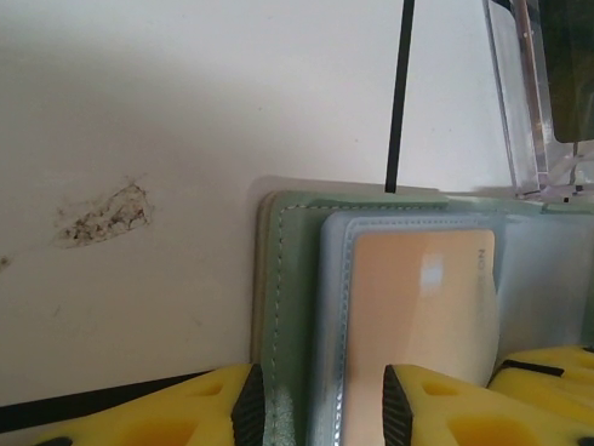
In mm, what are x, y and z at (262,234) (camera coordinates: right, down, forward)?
(-7, 2, 94)

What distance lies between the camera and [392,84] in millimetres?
112

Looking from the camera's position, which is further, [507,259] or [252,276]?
[507,259]

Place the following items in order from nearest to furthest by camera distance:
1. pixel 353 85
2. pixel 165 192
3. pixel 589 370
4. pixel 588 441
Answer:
1. pixel 588 441
2. pixel 165 192
3. pixel 353 85
4. pixel 589 370

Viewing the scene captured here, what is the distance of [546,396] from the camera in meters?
0.115

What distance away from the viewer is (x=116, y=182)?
77mm

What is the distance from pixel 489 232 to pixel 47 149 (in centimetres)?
10.7

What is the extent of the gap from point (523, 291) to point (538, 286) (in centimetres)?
1.0

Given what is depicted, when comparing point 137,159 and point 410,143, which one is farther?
point 410,143

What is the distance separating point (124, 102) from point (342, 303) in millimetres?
56

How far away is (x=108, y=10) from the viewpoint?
73 mm

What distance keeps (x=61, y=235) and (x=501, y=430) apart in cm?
7.1

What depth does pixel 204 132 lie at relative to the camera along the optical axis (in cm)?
8.5

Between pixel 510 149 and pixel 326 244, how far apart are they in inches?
3.33

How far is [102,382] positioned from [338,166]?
6.1 cm

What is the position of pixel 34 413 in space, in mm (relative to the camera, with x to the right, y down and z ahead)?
(-39, 28, 73)

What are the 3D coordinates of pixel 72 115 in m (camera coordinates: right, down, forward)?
(-0.033, -0.016, 0.072)

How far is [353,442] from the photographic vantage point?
10.5 cm

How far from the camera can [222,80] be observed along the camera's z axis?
86mm

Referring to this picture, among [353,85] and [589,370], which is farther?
[589,370]

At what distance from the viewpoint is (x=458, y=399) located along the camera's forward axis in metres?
0.073

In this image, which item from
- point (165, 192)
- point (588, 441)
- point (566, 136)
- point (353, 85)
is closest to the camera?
point (588, 441)

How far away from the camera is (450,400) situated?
0.073 m
